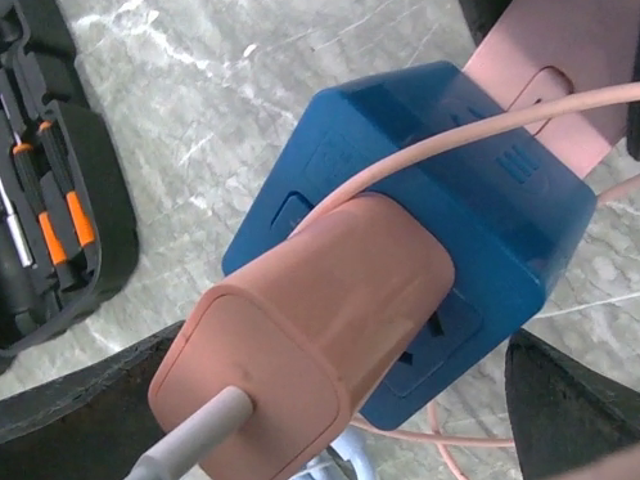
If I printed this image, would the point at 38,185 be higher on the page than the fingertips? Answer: Yes.
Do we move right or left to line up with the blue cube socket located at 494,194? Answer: For the blue cube socket located at 494,194, it's right.
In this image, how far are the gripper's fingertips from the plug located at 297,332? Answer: Distance is 0.071 meters.
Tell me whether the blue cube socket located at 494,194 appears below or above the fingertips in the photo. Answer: The blue cube socket located at 494,194 appears above the fingertips in the photo.
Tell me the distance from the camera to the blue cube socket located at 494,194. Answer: It's 0.110 meters away.
